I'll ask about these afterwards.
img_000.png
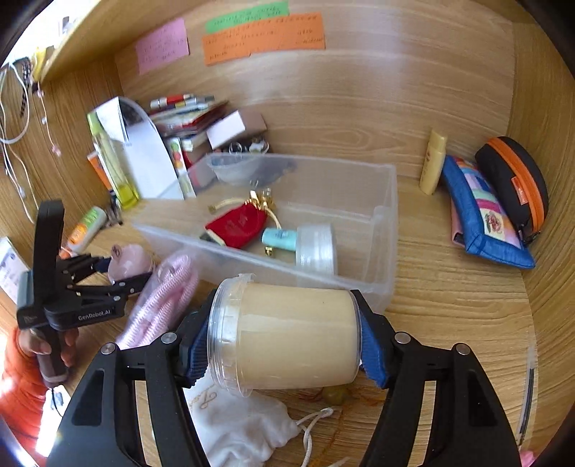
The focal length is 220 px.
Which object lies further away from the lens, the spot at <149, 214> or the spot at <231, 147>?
The spot at <231, 147> is the more distant one.
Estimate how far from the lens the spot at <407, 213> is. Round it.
11 inches or so.
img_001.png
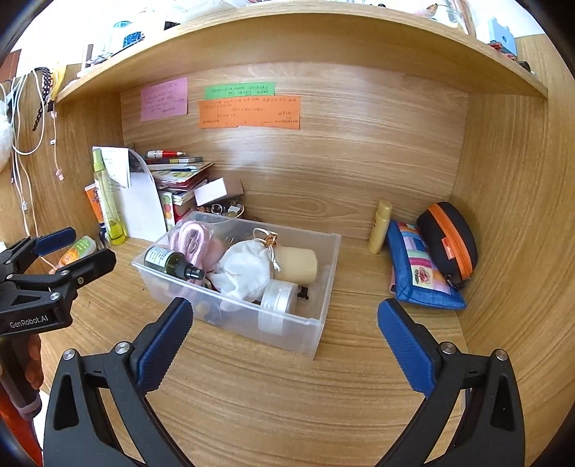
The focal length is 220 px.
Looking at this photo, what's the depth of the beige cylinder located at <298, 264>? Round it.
It's about 12 inches away.
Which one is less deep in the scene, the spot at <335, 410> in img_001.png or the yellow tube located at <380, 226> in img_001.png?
The spot at <335, 410> in img_001.png.
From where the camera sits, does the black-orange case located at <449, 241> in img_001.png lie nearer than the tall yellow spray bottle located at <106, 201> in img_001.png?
Yep.
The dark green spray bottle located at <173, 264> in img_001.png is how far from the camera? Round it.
Depth: 10 inches.
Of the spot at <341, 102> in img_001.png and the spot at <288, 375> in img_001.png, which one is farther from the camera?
The spot at <341, 102> in img_001.png is the more distant one.
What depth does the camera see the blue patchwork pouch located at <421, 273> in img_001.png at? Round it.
Looks like 11 inches.
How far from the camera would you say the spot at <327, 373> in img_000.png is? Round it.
I'd estimate 3 inches.
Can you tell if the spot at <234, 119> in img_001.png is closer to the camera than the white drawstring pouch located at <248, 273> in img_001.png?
Nope.
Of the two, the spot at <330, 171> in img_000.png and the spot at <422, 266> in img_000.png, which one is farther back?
The spot at <330, 171> in img_000.png is farther.
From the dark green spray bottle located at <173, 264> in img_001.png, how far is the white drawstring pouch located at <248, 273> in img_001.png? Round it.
Somewhere around 4 inches.
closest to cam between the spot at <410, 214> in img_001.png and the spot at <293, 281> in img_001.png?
The spot at <293, 281> in img_001.png, by the look of it.
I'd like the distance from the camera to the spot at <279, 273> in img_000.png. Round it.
Depth: 6 inches.
